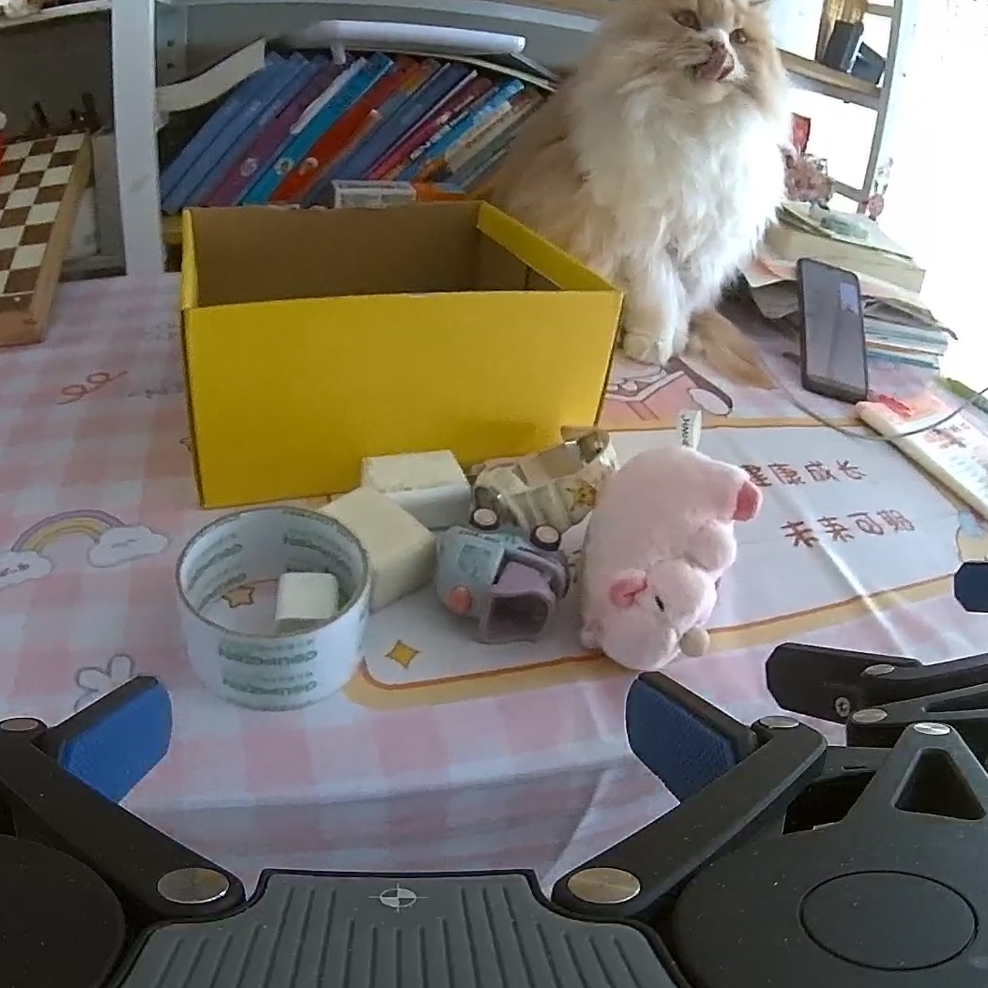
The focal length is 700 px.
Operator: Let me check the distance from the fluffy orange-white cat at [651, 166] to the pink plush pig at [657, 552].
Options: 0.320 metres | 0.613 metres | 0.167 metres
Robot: 0.320 metres
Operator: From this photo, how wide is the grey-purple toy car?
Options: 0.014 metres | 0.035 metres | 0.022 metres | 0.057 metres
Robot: 0.057 metres
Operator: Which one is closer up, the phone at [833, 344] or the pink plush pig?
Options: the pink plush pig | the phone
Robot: the pink plush pig
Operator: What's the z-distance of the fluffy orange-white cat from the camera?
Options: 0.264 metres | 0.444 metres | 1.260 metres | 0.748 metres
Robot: 0.444 metres
